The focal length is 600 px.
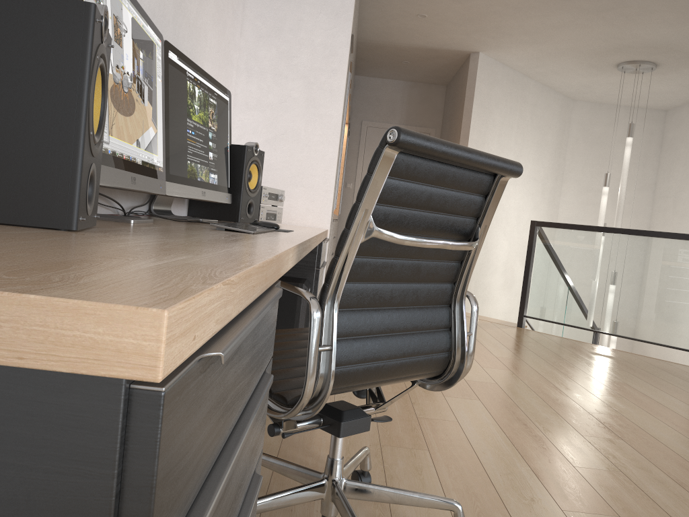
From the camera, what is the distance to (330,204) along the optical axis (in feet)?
10.9

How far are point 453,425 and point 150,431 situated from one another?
7.65 feet

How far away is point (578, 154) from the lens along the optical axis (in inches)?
309

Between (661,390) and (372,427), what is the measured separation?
219 cm

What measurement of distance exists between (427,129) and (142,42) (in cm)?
661

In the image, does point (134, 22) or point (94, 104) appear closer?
point (94, 104)

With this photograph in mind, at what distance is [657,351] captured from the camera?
7384 mm

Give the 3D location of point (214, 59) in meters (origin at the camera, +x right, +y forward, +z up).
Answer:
(-0.60, 2.76, 0.92)

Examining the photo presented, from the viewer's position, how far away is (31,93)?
2.74 ft

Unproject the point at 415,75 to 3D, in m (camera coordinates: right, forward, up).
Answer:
(0.88, 7.42, 2.28)

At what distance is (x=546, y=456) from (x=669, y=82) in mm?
5732

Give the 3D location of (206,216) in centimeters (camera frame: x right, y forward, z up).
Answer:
(-59, 256, 18)

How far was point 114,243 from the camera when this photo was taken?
748mm

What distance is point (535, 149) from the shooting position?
727cm

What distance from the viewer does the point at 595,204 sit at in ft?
25.9

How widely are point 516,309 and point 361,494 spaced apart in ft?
20.7

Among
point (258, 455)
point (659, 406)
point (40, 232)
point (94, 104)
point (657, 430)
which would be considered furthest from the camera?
point (659, 406)

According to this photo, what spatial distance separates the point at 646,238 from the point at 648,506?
3.38 meters

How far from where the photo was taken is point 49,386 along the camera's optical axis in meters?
0.34

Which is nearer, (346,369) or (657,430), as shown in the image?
(346,369)

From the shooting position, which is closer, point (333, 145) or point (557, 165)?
point (333, 145)

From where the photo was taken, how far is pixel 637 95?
7227 mm

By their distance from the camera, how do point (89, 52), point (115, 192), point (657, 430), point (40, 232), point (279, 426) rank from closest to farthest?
point (40, 232), point (89, 52), point (279, 426), point (115, 192), point (657, 430)
